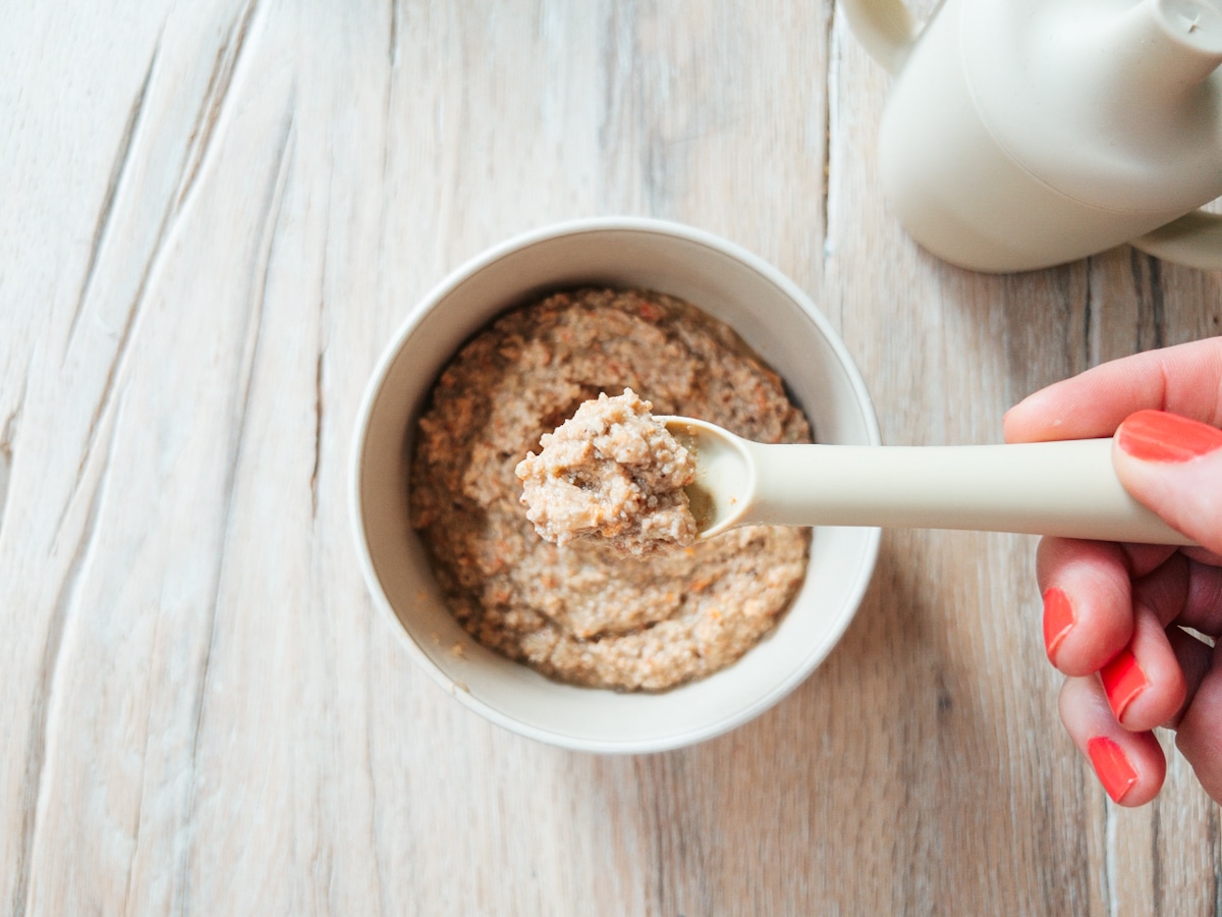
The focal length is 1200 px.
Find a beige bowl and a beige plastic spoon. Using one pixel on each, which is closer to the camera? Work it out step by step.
Beige bowl: at (611, 267), depth ≈ 26.2 cm
Beige plastic spoon: at (914, 487), depth ≈ 22.0 cm
Comparison: 22.0 < 26.2
Closer to the camera: beige plastic spoon
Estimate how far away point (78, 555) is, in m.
0.296
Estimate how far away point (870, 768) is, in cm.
29.0
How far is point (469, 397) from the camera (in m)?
0.268
